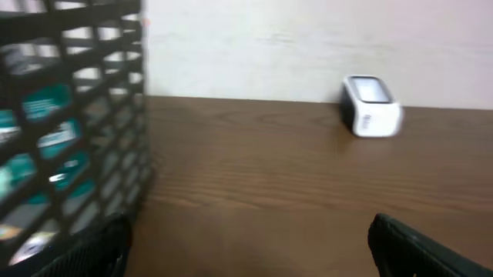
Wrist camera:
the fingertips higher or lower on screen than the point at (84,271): higher
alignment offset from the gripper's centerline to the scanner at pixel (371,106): right by 23.0 centimeters, down by 7.8 centimeters
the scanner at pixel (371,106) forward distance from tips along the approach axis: 37.3 centimeters
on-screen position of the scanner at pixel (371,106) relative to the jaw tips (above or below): above
